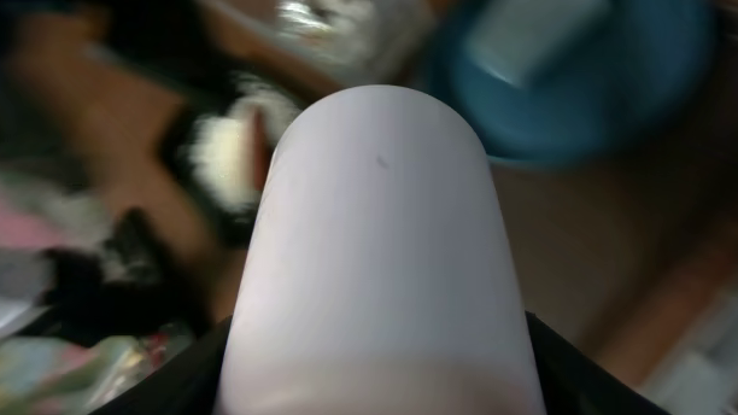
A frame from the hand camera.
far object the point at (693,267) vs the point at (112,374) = point at (112,374)
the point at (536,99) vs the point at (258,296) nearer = point at (258,296)
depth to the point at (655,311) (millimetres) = 264
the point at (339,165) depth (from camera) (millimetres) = 83
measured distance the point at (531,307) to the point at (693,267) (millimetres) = 108
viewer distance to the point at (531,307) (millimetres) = 303
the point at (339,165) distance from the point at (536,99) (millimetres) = 316
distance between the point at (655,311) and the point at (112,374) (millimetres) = 1584
